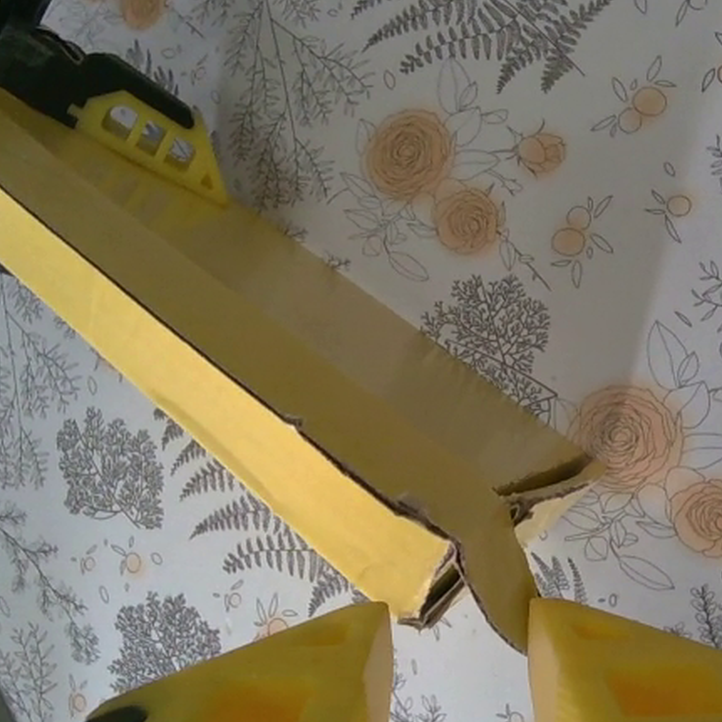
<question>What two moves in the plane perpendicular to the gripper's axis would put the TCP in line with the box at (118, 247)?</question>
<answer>left by 7.4 centimeters; up by 3.8 centimeters</answer>
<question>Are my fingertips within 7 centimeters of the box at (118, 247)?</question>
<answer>no</answer>
